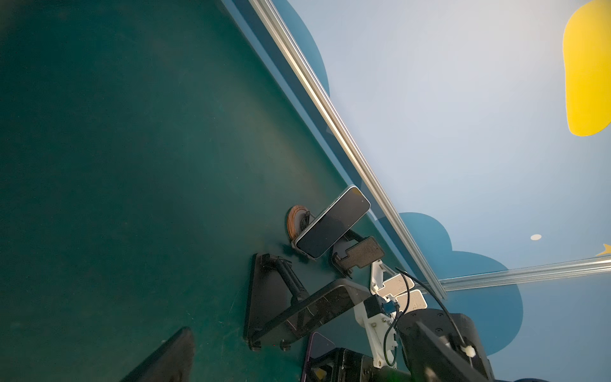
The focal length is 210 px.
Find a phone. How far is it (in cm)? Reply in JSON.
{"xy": [347, 210], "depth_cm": 37.0}
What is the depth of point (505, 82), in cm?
43.0
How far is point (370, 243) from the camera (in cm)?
43.7
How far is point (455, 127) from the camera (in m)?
0.503
